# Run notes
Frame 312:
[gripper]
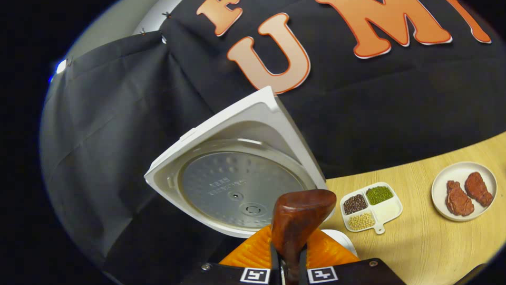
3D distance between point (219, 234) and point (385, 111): 93.8 cm
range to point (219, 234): 73.6 cm
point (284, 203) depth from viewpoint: 7.9 cm
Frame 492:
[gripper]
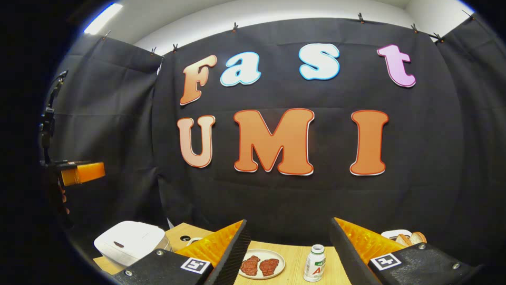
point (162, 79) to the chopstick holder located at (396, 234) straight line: 152.8 cm
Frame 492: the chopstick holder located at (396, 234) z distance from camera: 30.5 cm
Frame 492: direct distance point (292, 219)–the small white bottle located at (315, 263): 34.5 cm
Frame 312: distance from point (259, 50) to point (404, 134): 58.4 cm
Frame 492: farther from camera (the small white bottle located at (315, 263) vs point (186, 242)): Point (186, 242)
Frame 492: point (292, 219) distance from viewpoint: 66.8 cm
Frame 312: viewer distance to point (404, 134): 38.5 cm
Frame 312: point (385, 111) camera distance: 39.2 cm
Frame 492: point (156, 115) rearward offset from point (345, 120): 42.5 cm
